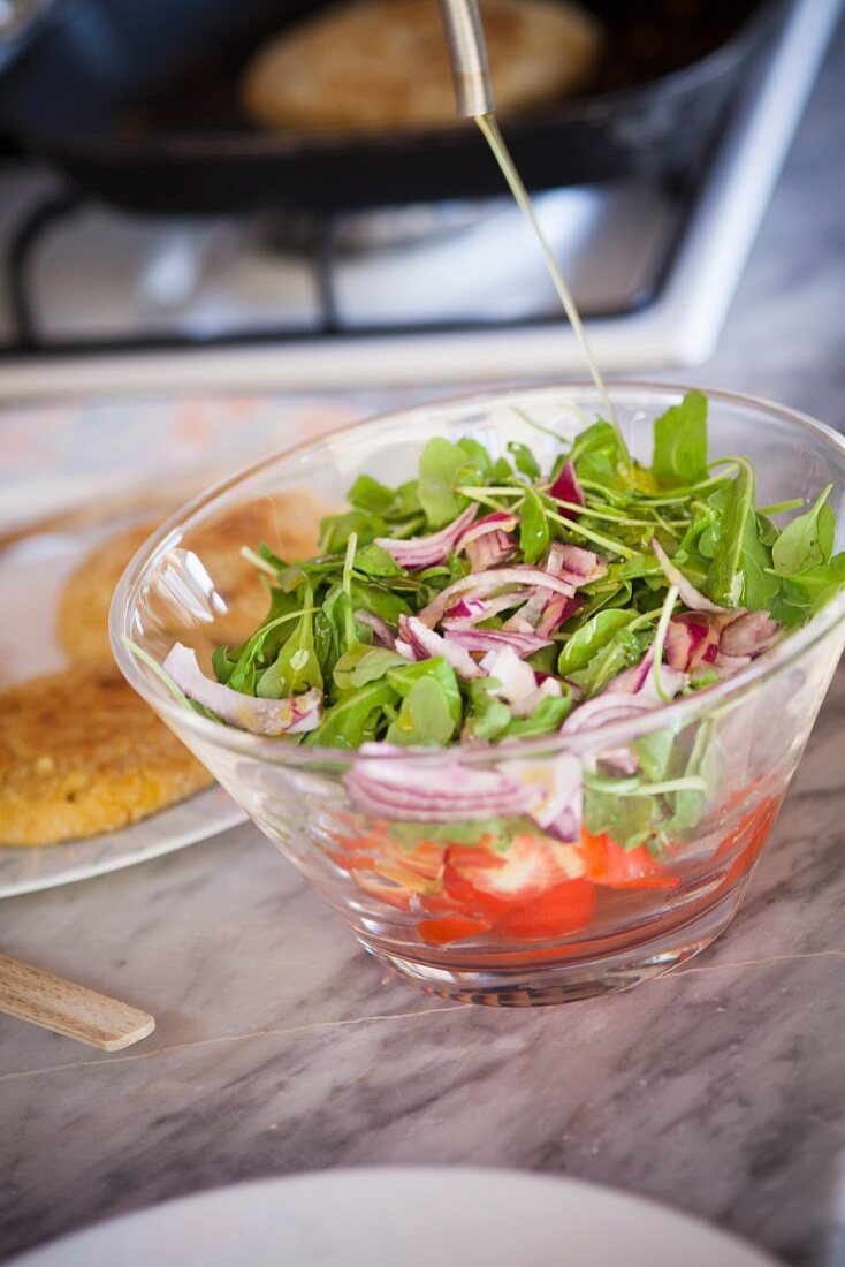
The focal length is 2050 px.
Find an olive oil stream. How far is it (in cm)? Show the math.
Location: (546, 250)
Opposite edges: (486, 115), (617, 430)
Apparent size = sqrt((617 - 486)**2 + (430 - 115)**2) = 341 px
True size ~ 11.9 cm
Depth = focal length * true size / apparent size = 2050 * 11.9 / 341 = 71.5 cm
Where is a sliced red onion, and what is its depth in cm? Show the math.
Location: (429, 789)
Opposite edges: (343, 776), (537, 799)
Apparent size = sqrt((537 - 343)**2 + (799 - 776)**2) = 195 px
True size ~ 5.5 cm
Depth = focal length * true size / apparent size = 2050 * 5.5 / 195 = 57.8 cm
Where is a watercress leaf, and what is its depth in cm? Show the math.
Location: (731, 540)
Opposite edges: (721, 605), (745, 461)
Apparent size = sqrt((745 - 721)**2 + (605 - 461)**2) = 146 px
True size ~ 4.7 cm
Depth = focal length * true size / apparent size = 2050 * 4.7 / 146 = 66.0 cm
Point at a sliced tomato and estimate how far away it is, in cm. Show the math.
Location: (516, 869)
Opposite edges: (450, 873), (581, 863)
Apparent size = sqrt((581 - 450)**2 + (873 - 863)**2) = 131 px
True size ~ 3.9 cm
Depth = focal length * true size / apparent size = 2050 * 3.9 / 131 = 61.0 cm
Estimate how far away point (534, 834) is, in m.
0.588
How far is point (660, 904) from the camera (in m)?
0.632
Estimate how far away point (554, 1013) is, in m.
0.658
